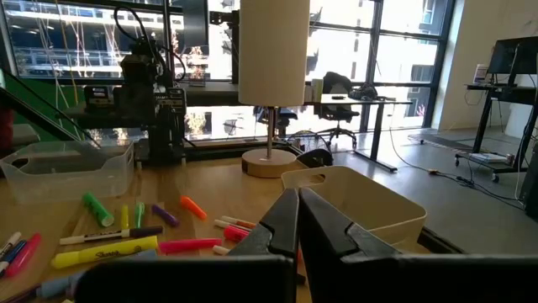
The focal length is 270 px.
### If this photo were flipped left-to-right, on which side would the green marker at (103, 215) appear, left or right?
Right.

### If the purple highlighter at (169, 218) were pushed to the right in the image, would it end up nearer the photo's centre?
Yes.

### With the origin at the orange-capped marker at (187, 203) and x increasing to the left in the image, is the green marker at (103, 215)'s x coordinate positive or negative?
Positive.

